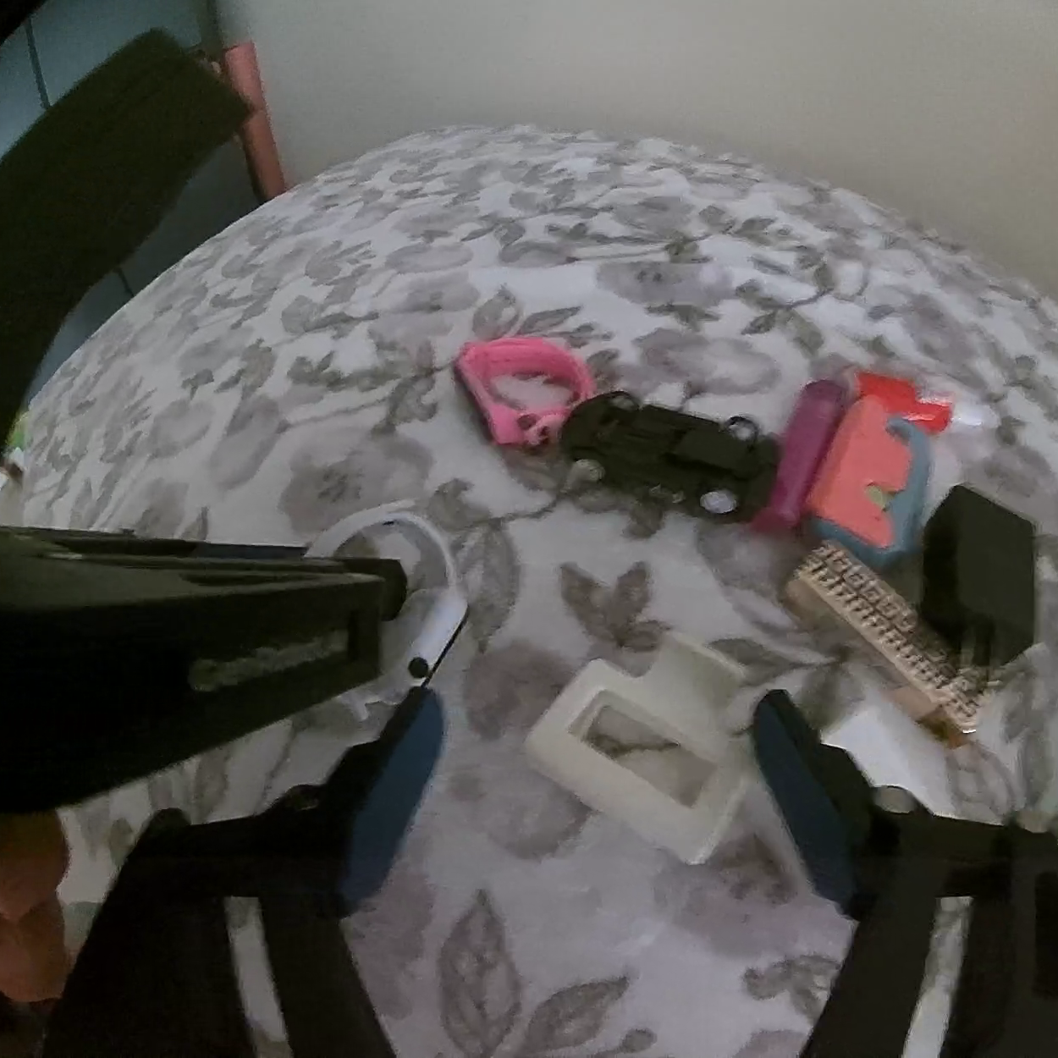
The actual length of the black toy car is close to 7.5 centimetres.
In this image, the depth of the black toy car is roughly 16.3 centimetres.
